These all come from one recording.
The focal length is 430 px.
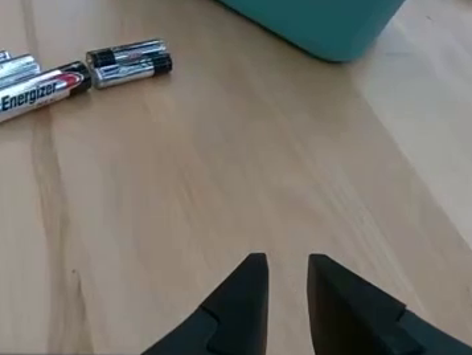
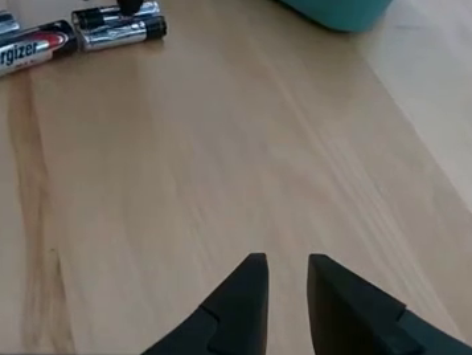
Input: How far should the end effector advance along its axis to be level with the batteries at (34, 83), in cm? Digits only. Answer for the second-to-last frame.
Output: 10.5
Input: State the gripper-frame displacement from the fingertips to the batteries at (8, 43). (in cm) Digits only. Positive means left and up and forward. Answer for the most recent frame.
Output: (+11.0, +5.2, +9.0)
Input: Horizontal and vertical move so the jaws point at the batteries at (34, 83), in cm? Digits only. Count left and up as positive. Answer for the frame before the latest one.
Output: (+10.9, +3.5)
